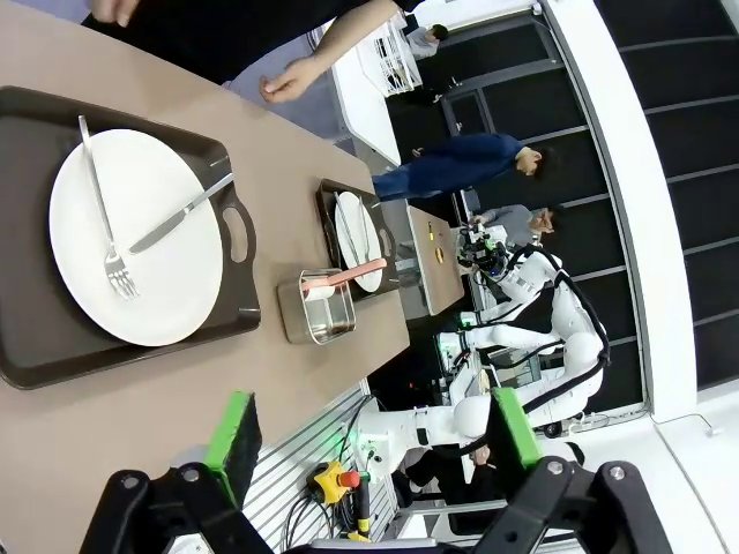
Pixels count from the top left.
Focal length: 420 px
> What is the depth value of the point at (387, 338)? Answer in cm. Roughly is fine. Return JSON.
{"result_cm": 111}
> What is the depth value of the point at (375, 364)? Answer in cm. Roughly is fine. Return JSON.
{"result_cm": 101}
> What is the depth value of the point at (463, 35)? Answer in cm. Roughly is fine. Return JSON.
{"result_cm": 454}
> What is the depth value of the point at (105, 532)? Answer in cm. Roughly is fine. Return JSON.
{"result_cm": 7}
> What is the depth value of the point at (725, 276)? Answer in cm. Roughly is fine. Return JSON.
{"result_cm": 346}
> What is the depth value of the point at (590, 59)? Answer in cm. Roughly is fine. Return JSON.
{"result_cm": 378}
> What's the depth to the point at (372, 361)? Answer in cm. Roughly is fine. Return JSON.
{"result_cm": 99}
